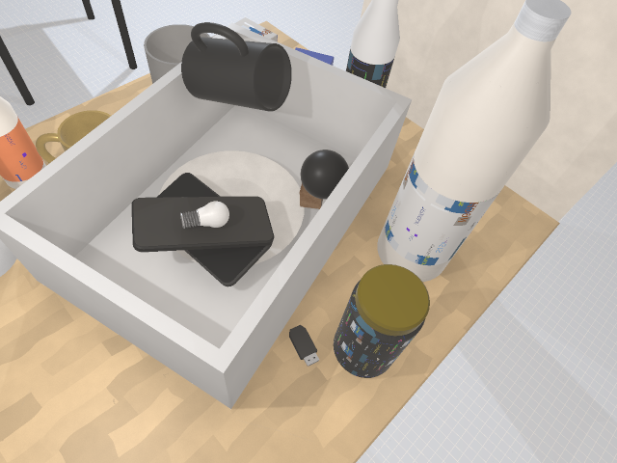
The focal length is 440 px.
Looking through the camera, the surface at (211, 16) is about 74.7 inches away.
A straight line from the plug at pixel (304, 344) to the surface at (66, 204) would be 11.2 inches long.
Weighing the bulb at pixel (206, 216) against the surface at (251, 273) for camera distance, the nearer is the bulb at pixel (206, 216).
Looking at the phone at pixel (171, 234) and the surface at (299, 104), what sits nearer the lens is the phone at pixel (171, 234).
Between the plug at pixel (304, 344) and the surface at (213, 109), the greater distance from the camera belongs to the surface at (213, 109).
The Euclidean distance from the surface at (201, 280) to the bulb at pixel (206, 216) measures 3.6 inches.
